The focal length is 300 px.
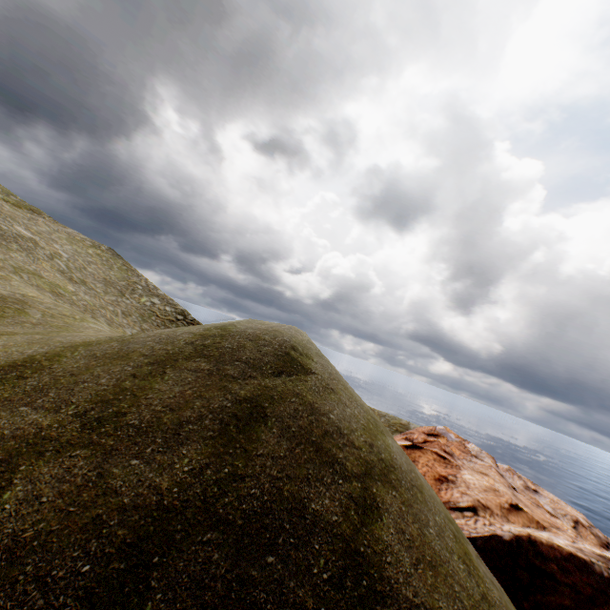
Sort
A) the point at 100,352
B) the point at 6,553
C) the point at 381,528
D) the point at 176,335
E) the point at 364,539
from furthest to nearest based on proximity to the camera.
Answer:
the point at 176,335, the point at 100,352, the point at 381,528, the point at 364,539, the point at 6,553

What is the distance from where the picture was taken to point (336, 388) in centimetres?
937

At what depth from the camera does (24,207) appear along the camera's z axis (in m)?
42.6

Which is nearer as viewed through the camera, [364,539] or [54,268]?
[364,539]

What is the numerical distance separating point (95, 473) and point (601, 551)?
19.4 m

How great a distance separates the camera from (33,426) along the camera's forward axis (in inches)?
242

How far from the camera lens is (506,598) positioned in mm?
9477

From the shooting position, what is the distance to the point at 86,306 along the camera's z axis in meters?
24.1

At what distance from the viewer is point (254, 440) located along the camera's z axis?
6.68 metres

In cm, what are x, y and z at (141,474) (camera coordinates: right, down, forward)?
(-300, 310, 559)

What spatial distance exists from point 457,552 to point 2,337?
14.4 meters

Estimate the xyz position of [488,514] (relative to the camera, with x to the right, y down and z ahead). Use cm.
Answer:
(800, 913, 1330)

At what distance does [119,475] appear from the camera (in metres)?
5.52

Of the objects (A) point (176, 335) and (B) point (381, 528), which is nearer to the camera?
(B) point (381, 528)

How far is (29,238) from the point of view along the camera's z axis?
25641 mm

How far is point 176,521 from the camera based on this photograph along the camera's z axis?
5.07m

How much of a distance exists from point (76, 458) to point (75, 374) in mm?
2822

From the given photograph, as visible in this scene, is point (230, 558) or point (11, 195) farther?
point (11, 195)

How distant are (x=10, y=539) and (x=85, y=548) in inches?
41.4

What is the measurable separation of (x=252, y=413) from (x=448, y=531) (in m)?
6.06

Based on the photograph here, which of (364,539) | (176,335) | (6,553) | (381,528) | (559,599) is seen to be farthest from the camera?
(559,599)

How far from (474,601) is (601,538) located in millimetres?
40588

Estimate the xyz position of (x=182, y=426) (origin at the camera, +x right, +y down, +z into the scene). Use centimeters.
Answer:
(-265, 263, 660)
